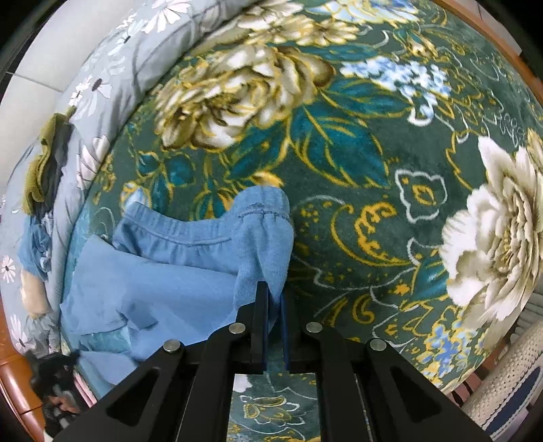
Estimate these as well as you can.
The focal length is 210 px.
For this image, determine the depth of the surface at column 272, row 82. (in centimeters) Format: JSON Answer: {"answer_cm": 18.6}
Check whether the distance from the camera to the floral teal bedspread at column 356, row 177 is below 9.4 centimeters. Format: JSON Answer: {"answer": false}
